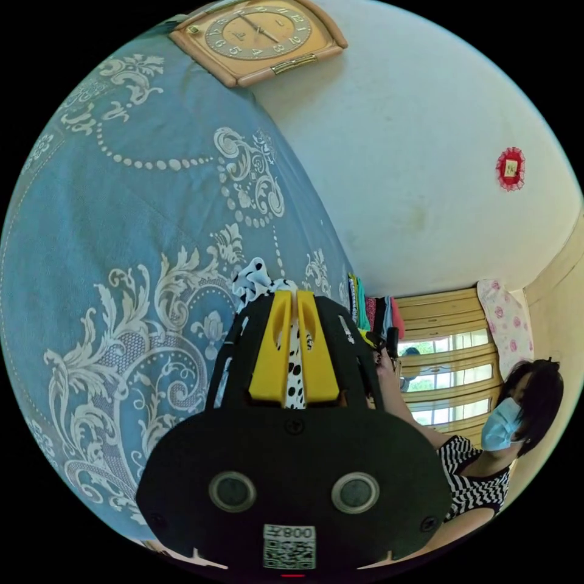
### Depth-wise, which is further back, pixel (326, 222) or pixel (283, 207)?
Pixel (326, 222).

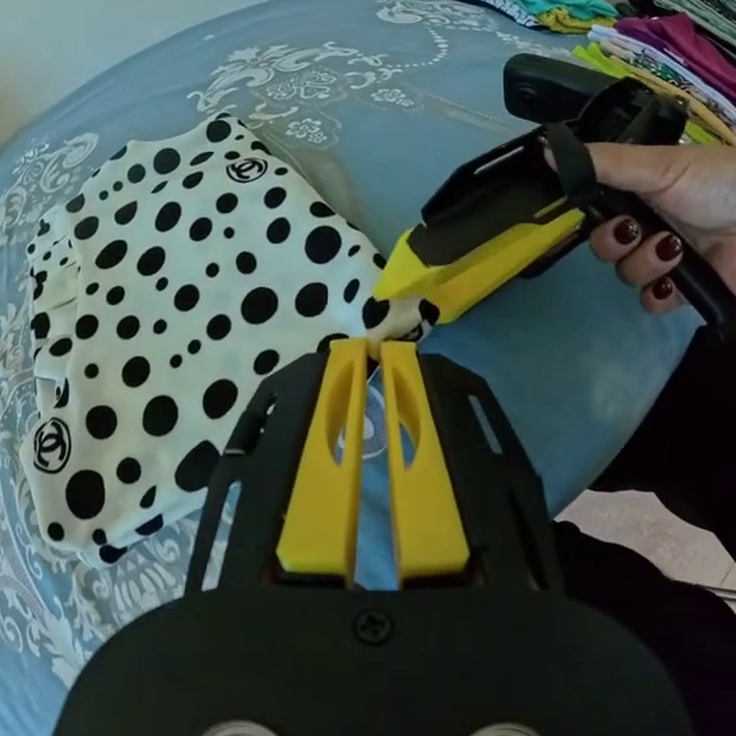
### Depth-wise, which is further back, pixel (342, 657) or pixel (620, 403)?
Pixel (620, 403).

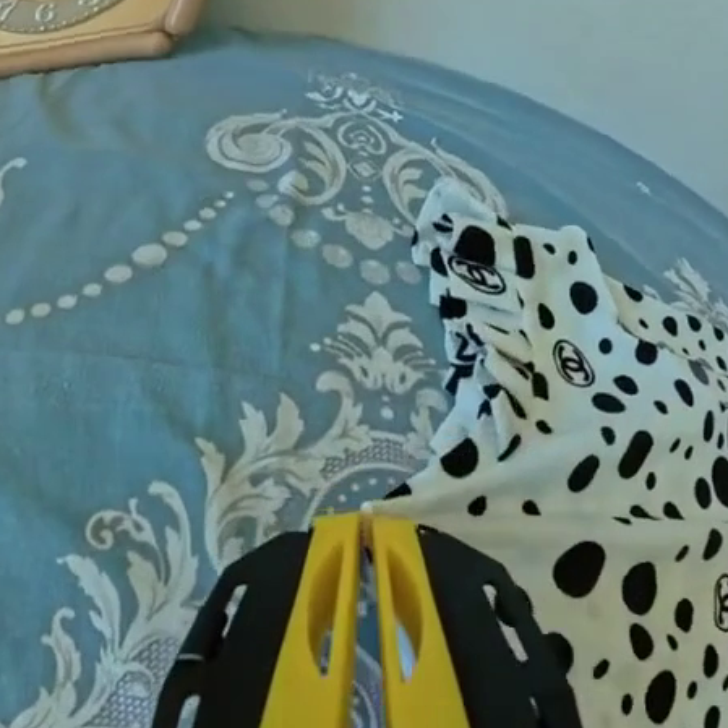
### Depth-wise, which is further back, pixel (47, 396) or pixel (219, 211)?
Pixel (219, 211).

